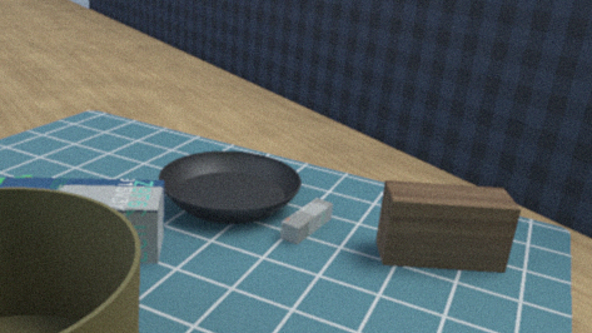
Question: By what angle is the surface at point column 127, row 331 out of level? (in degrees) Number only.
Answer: 88

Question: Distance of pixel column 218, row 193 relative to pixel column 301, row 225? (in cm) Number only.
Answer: 9.0

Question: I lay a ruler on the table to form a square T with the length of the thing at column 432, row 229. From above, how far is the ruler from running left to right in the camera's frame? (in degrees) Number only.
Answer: 87

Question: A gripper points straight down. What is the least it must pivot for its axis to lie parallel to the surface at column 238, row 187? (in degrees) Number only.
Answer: 90

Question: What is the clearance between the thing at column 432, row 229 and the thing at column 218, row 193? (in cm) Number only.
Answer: 6.7

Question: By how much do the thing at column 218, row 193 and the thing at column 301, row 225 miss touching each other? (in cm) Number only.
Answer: 1.1

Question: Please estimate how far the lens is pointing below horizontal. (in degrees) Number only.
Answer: 23

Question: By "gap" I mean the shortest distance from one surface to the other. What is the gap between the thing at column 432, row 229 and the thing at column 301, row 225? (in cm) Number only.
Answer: 4.2

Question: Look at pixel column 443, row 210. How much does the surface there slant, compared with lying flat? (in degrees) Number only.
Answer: 88

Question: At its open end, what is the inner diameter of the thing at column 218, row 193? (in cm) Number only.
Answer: 11.0

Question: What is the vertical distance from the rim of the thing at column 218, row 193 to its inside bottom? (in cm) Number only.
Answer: 1.5

